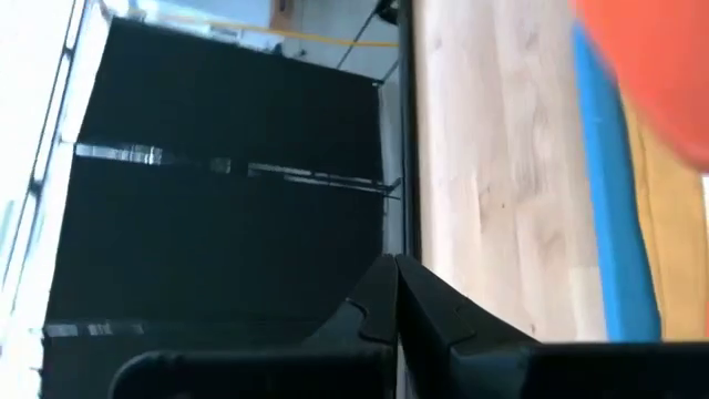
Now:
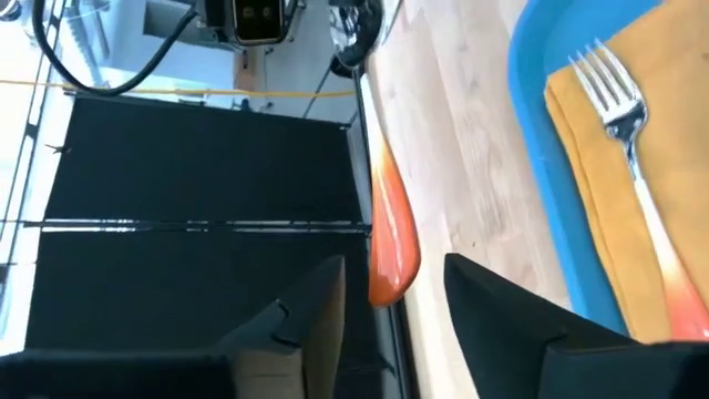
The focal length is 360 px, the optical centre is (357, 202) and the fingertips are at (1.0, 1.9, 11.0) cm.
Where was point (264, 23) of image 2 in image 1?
out of view
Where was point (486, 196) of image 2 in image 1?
[525, 157]
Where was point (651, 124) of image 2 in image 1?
out of view
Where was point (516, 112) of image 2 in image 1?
[577, 73]
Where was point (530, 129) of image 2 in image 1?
[588, 90]
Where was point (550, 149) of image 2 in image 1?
[606, 111]
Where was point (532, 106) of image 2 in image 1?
[596, 65]
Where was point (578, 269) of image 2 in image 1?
[614, 243]
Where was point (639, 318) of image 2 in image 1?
[672, 293]
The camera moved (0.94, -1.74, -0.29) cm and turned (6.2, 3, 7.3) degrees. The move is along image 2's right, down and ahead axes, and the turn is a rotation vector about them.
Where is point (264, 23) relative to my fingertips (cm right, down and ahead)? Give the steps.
Match in image 1: out of view, so can't triangulate
Estimated depth ≈ 27.8 cm
Right of the camera ≈ -7.3 cm
Down from the camera ≈ -14.0 cm
From the fingertips = (right, down, depth) - fingertips = (-7.3, -14.0, 27.8) - (1.0, 1.9, 11.0) = (-8.3, -15.9, 16.8) cm
Between the fingers? no
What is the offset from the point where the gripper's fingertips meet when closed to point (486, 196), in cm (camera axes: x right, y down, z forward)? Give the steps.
Match in image 1: (525, 157)
Lens distortion: small, but the shift is too small to rely on once the turn is undone
Estimated depth ≈ 34.4 cm
Right of the camera = (x - centre x) × depth / focal length = (486 - 357) × 34.4 / 360 = 12.3 cm
Down from the camera = (y - centre y) × depth / focal length = (196 - 202) × 34.4 / 360 = -0.6 cm
From the fingertips = (right, down, depth) - fingertips = (12.3, -0.6, 34.4) - (1.0, 1.9, 11.0) = (11.3, -2.5, 23.4) cm
Between the fingers? no
